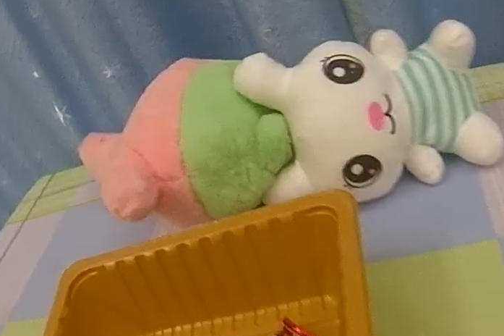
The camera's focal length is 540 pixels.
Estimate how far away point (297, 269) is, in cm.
34.9
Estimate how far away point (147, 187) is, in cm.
38.2
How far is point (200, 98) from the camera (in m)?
0.404
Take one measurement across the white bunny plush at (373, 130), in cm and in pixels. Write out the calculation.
Real size ≈ 11.4 cm
Edges: (350, 43), (389, 190)
Size in the image = √((389 − 350)² + (190 − 43)²) = 152 px
